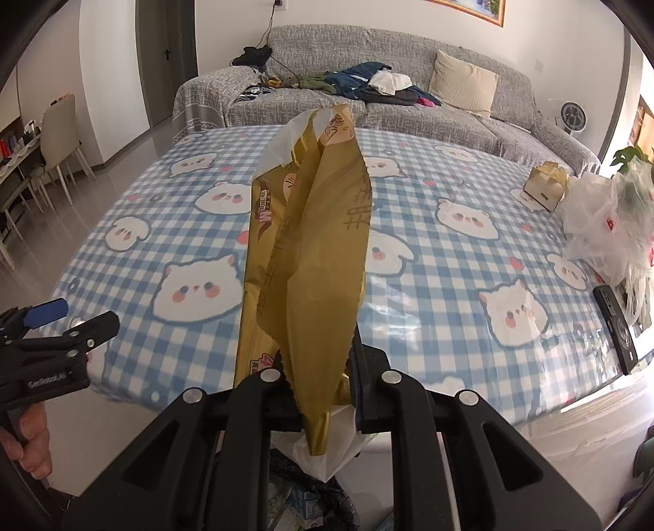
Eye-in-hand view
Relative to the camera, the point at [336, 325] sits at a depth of 6.4 cm.
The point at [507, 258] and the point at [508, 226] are 8.5 cm apart.
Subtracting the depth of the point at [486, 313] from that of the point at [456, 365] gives -3.5 cm.
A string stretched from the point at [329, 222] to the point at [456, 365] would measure 18.4 cm.
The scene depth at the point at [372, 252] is 26.7 cm.
